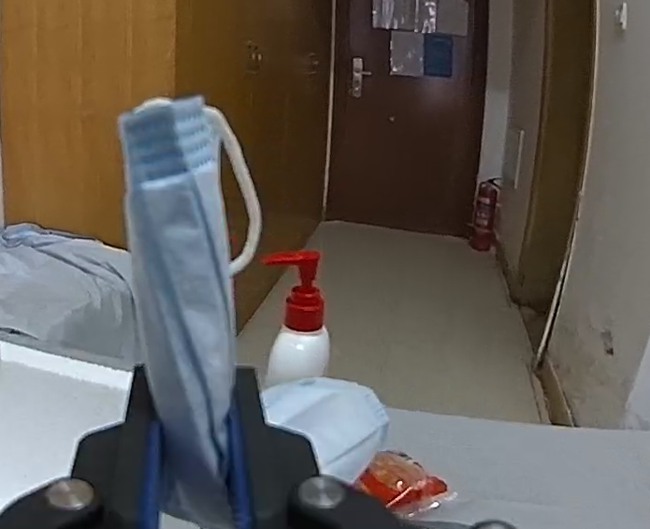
lens-to-surface at x=95, y=292 distance: 130.2 cm
front-most of the surface at x=517, y=317, the surface at x=262, y=422: The surface at x=262, y=422
which farther the surface at x=616, y=248 or the surface at x=224, y=354: The surface at x=616, y=248
estimated 3D distance, the surface at x=444, y=474 to the surface at x=224, y=354: 43.4 cm
estimated depth of the surface at x=154, y=317: 8.9 cm
distance camera to the surface at x=444, y=474: 47.7 cm
